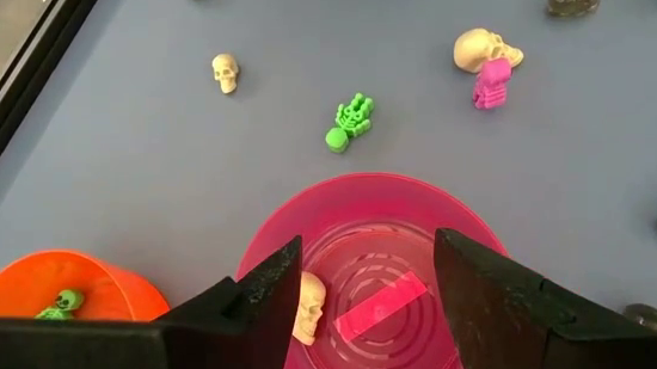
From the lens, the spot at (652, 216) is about seven inches away.
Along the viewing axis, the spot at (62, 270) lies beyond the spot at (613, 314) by six inches.
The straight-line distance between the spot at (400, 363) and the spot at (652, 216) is five inches.
